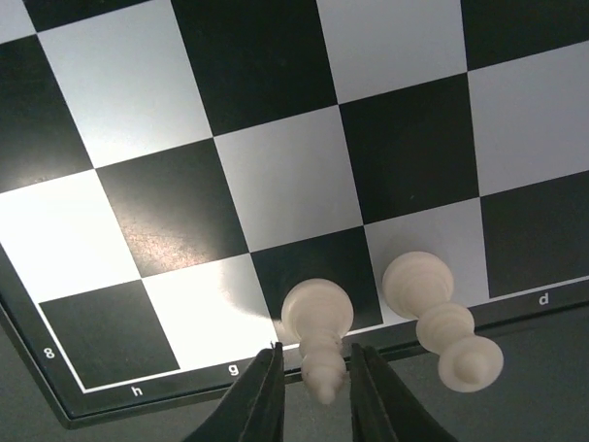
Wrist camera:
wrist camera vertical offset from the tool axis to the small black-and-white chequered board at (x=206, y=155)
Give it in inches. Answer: About 1.9 in up.
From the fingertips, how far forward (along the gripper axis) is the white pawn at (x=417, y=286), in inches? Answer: 0.4 in ahead.
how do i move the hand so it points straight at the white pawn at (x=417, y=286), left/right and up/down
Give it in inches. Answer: Roughly 1.0 in right and 0.7 in up.
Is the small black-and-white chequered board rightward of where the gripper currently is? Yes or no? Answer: no
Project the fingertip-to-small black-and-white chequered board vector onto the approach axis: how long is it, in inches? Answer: About 0.9 in.
